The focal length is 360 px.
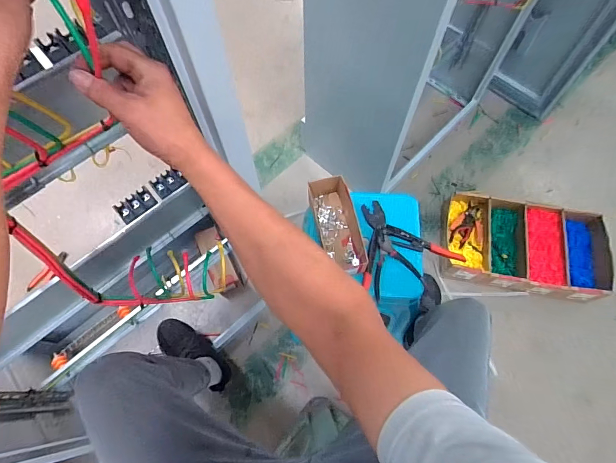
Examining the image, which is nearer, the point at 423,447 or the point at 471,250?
the point at 423,447

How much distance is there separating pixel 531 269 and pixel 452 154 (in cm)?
53.6

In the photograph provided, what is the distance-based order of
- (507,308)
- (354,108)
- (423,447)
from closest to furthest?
1. (423,447)
2. (354,108)
3. (507,308)

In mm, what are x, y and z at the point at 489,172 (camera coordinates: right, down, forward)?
(712, -233, 1424)

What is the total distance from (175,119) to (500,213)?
1222 mm

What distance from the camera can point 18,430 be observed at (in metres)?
0.841

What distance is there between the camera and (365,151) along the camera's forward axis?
1.153m

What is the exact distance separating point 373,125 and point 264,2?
1195 mm

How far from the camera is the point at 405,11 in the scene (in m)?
0.749

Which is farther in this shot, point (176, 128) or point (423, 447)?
point (176, 128)

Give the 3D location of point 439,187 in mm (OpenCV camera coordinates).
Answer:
(506, -169, 1396)

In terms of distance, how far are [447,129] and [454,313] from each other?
104.6cm

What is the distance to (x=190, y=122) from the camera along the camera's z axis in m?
0.370

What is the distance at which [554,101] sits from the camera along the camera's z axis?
143.6 cm

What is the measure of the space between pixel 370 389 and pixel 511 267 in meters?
1.132

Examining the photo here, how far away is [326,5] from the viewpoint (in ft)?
2.996

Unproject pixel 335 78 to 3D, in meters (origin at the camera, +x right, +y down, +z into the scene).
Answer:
(0.081, -0.446, 1.050)

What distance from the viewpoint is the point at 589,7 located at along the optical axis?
1.182 meters

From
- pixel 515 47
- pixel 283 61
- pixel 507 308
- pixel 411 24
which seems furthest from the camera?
pixel 283 61

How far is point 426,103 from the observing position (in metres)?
1.553

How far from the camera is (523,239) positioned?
4.029 ft

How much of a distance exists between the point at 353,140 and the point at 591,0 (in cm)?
88.3
